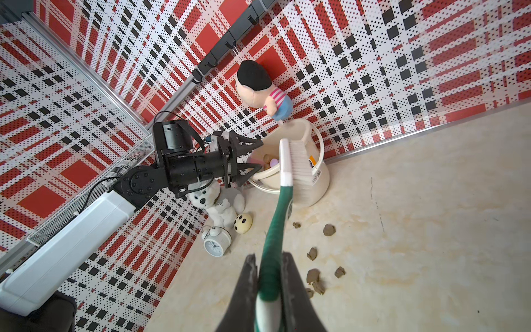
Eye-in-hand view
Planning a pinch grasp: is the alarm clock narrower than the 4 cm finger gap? No
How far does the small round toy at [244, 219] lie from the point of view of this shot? 64.4 cm
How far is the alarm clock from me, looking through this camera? 59.7 cm
